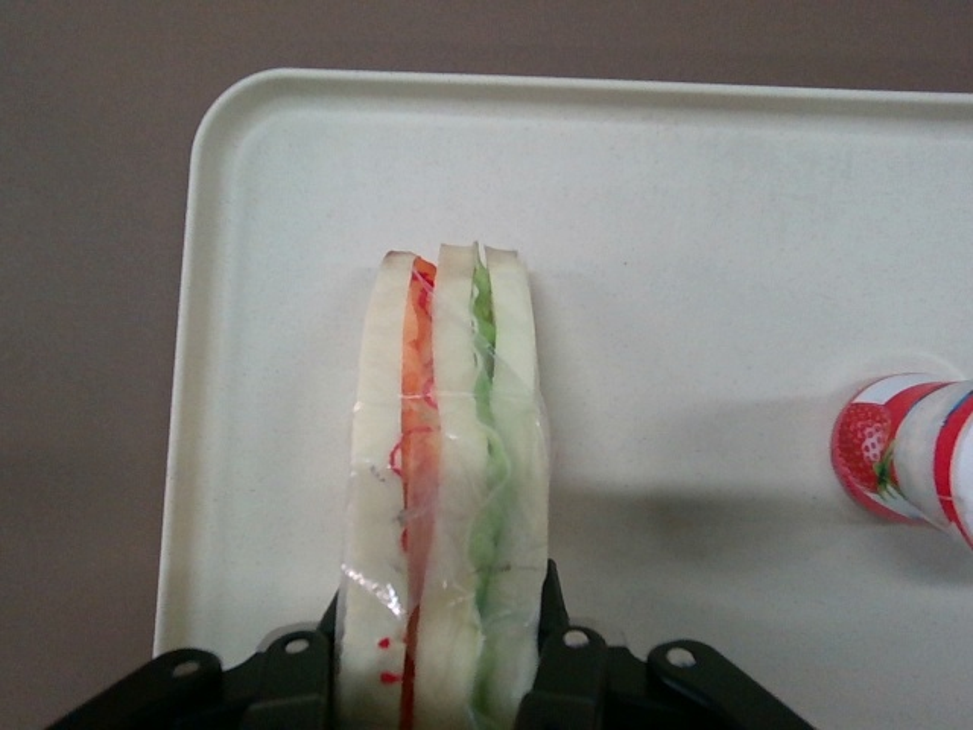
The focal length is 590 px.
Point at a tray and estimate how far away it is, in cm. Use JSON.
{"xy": [741, 251], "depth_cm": 20.6}
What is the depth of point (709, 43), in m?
0.211
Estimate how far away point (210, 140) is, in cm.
21.1
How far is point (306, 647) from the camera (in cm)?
11.1
